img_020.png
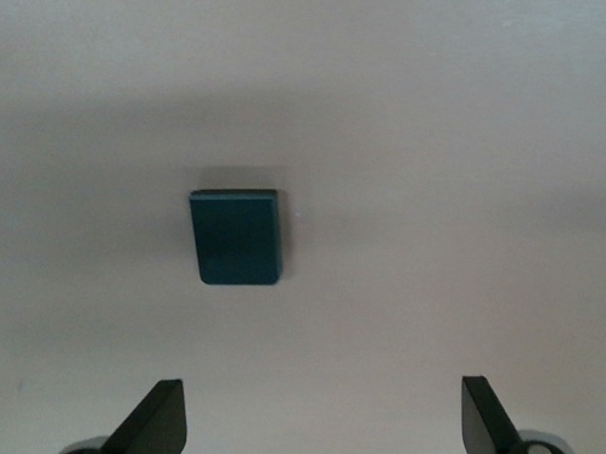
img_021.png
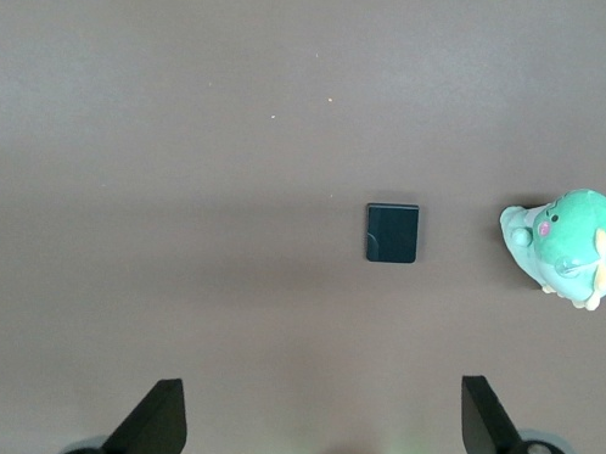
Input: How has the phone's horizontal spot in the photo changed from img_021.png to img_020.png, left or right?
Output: Left.
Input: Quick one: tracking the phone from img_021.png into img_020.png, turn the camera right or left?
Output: Left.
